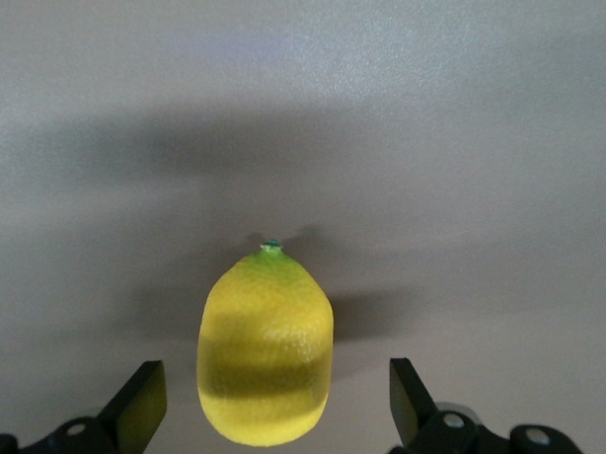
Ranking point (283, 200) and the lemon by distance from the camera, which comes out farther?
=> Point (283, 200).
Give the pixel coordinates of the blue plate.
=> Not visible.
